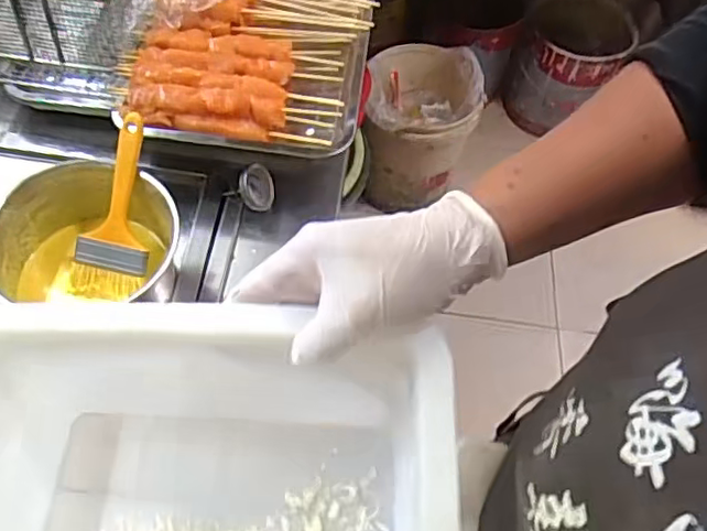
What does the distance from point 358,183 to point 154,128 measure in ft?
3.048

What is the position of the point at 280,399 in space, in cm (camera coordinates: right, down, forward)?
(-5.4, 9.7, 48.4)

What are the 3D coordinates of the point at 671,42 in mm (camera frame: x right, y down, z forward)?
(202, -143, 436)

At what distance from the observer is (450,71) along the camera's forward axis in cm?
185.5

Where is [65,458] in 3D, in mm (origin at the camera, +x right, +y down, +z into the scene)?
(-229, 153, 516)

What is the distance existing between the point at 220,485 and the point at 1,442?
0.189 meters

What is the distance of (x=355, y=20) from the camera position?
0.857 m

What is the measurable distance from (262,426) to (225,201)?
1.146 ft

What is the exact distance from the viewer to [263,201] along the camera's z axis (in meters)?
0.750

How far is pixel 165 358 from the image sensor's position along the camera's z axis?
447 millimetres

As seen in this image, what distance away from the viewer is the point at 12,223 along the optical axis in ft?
2.149

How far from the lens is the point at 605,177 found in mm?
417

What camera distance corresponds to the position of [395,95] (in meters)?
2.023

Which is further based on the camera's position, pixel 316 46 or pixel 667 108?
pixel 316 46

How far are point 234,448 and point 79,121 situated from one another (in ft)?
1.760

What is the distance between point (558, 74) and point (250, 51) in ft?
5.131

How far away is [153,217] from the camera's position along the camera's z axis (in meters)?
0.684

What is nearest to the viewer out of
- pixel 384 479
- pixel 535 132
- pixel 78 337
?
pixel 78 337

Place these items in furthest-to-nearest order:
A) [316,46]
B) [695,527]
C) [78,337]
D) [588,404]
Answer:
[316,46]
[78,337]
[588,404]
[695,527]

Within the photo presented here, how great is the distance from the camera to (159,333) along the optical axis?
413 millimetres

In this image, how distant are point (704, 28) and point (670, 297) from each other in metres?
0.220

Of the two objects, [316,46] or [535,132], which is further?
[535,132]
